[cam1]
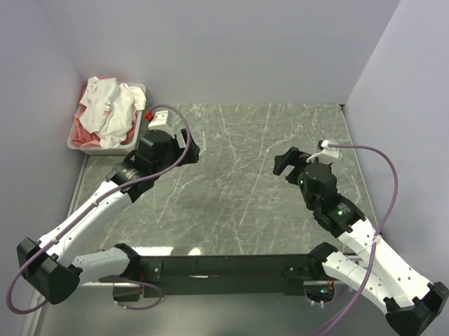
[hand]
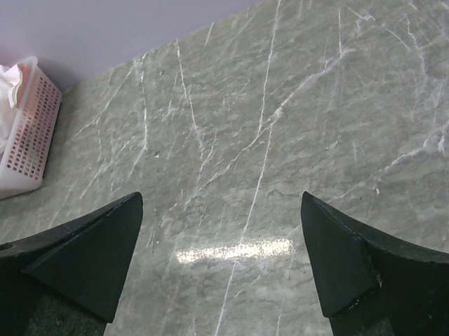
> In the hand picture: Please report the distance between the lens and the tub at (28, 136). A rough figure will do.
about 61 cm
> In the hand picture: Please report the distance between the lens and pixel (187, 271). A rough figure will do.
about 40 cm
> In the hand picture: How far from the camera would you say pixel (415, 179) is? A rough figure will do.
about 32 cm
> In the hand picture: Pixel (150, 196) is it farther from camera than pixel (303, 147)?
yes
